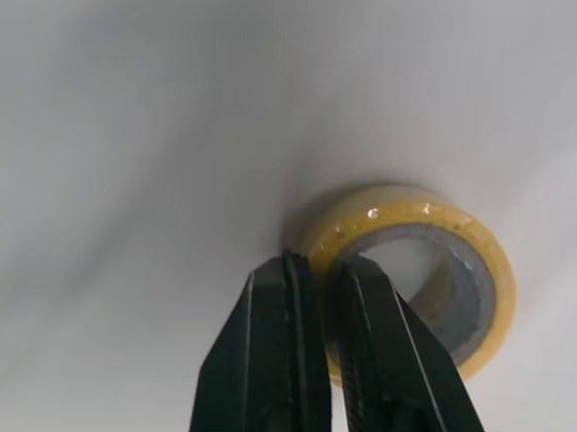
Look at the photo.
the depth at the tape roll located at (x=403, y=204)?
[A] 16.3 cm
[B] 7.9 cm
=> B
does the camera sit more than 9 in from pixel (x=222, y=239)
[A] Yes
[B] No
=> B
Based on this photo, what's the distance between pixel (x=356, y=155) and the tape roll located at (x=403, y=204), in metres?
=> 0.018 m
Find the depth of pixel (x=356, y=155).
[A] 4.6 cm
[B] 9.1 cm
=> B
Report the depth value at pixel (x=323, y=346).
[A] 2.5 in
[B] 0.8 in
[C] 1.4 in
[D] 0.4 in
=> A
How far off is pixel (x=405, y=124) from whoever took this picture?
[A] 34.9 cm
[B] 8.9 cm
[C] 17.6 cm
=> B
